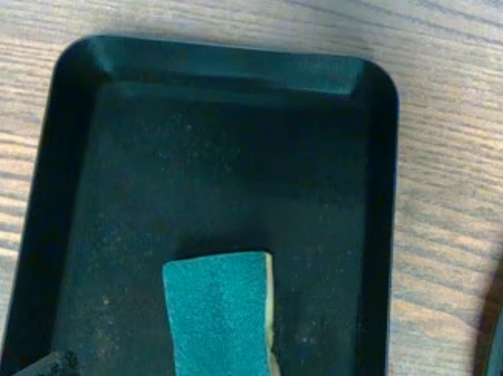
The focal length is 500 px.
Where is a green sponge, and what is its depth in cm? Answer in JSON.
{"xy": [223, 344], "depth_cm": 24.7}
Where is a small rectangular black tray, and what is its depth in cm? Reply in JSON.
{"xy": [104, 172], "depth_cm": 29.9}
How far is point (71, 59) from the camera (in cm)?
27.9
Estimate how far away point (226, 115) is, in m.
0.310
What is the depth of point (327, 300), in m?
0.290
